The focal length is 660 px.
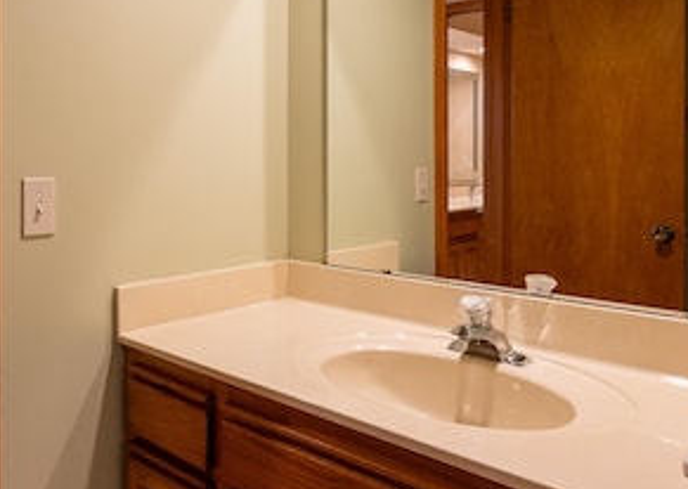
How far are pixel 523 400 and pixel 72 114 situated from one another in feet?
3.47

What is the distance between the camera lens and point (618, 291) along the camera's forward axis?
1.35 meters

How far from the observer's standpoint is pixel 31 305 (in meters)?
1.33

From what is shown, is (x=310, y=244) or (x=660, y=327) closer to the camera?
(x=660, y=327)

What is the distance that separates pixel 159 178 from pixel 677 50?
1121 millimetres

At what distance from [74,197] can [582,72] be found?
3.62 ft

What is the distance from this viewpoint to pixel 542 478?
0.86 metres

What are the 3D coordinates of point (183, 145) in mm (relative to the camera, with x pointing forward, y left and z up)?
(1573, 397, 249)

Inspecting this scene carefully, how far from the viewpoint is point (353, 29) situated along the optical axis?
1707 millimetres

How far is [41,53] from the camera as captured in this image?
1.27 meters

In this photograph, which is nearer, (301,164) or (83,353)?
(83,353)

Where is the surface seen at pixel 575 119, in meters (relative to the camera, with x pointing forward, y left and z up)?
(1.39, -0.48, 0.27)

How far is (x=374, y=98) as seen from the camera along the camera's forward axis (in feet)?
5.63

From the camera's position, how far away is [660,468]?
90 centimetres

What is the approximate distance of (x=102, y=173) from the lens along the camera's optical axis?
1419mm

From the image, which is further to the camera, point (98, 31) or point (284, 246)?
point (284, 246)

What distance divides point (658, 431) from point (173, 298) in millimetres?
1031

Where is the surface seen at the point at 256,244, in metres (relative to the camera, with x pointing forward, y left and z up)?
(1.80, 0.24, 0.01)

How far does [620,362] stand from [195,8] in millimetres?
1215

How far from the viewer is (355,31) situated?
1707mm

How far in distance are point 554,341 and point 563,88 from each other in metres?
0.52
